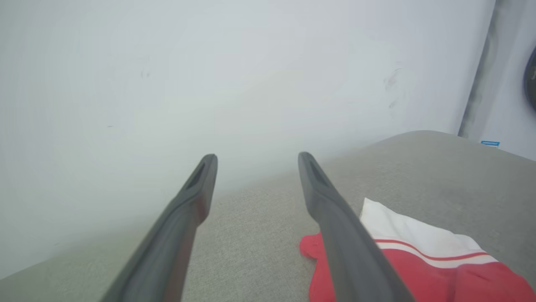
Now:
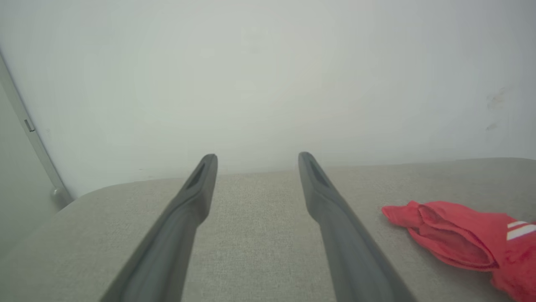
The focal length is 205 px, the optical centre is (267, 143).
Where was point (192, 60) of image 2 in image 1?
[69, 94]
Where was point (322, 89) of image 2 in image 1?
[237, 106]
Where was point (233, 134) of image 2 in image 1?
[145, 171]
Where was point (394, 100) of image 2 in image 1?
[308, 105]
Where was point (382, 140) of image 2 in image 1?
[305, 144]
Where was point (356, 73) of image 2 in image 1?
[267, 85]
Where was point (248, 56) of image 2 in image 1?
[143, 81]
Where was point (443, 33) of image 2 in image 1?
[340, 38]
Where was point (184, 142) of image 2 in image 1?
[84, 192]
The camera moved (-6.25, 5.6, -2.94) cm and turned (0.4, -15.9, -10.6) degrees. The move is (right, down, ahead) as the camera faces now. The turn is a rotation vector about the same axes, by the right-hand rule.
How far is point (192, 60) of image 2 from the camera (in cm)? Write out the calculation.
Same point in image 1: (69, 94)
Lens distortion: too large to triangulate
Depth ≈ 52.7 cm
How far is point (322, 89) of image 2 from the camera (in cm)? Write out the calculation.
Same point in image 1: (237, 106)
Lens distortion: small
Without the rotation = (237, 106) rotated by (-0.4, 15.9, 10.6) degrees = (301, 108)
Disparity in x = 301 - 322 = -21 px
Pixels from centre = 301 - 267 = 34 px
Depth = (focal length × move right - pixels from centre × move ahead) / disparity = (205 × (-6.25) - 34 × (-2.94)) / (-21) = (-1281.25 - (-99.96)) / (-21) = -1181.29 / (-21) = 56.3 cm
